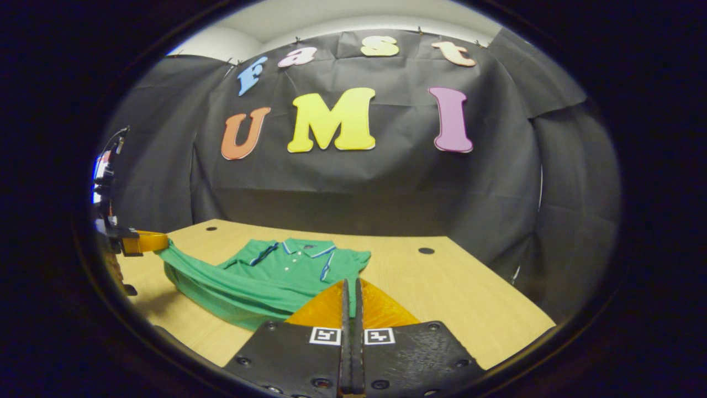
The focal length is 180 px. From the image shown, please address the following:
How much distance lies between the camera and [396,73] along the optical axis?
55.4 cm

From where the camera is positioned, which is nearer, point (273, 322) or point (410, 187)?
point (273, 322)

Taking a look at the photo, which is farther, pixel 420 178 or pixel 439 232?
pixel 439 232

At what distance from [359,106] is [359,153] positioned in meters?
0.23

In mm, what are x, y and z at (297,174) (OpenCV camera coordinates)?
(-218, -126, 643)

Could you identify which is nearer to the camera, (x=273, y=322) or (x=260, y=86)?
(x=273, y=322)

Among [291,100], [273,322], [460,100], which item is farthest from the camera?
[291,100]

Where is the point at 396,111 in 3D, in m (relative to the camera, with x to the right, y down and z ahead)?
(0.158, -0.392, 0.569)

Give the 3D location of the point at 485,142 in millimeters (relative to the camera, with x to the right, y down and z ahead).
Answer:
(507, -268, 505)

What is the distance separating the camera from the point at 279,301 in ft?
0.82

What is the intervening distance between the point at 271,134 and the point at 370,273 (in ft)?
2.36

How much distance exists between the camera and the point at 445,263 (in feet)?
1.40

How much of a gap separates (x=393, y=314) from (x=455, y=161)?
0.63 meters

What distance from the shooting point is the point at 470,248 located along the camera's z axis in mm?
590

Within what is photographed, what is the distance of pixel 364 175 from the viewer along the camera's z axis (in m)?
0.61

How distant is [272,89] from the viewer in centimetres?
65.3

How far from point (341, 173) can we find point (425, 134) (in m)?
0.35

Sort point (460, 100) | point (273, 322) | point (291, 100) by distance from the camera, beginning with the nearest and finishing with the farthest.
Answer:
1. point (273, 322)
2. point (460, 100)
3. point (291, 100)

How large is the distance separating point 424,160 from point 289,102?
651mm

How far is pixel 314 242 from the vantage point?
56.7cm

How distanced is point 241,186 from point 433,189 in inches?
31.82

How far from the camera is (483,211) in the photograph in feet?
1.82

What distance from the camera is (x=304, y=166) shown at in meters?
0.64
